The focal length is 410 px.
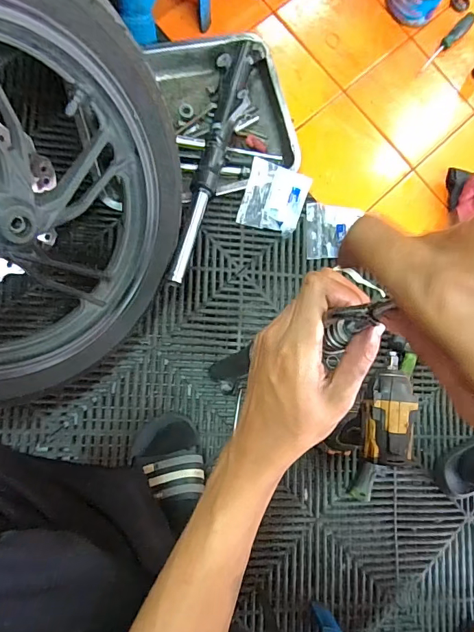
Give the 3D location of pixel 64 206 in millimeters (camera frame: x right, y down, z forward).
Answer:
(-202, -124, 535)

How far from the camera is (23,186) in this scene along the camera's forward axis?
48.7 cm

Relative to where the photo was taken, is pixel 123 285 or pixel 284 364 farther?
pixel 123 285

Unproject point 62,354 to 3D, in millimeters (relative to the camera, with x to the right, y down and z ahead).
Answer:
(-238, 58, 589)

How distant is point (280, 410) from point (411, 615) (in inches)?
24.48

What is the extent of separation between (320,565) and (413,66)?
959 millimetres

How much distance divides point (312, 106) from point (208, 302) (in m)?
0.425

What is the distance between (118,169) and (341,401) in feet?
1.473

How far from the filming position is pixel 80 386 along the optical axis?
2.187ft

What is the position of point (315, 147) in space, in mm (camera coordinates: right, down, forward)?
(150, -304, 815)

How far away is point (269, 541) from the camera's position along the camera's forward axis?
0.633 metres

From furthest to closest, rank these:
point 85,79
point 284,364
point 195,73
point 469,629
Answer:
point 195,73 > point 469,629 > point 85,79 > point 284,364

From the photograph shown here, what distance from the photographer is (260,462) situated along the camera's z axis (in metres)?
0.272

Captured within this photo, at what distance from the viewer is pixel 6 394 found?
0.542m

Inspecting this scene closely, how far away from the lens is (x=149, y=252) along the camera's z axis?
2.079 feet

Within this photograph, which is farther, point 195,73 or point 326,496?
point 195,73

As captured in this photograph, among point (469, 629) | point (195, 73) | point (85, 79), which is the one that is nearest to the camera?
point (85, 79)

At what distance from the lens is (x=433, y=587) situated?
24.57 inches

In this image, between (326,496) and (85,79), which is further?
(326,496)

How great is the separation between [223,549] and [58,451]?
463 mm

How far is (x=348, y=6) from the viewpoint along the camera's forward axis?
89.6 centimetres

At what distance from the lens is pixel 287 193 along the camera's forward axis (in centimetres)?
74.6

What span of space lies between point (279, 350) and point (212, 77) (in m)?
0.707
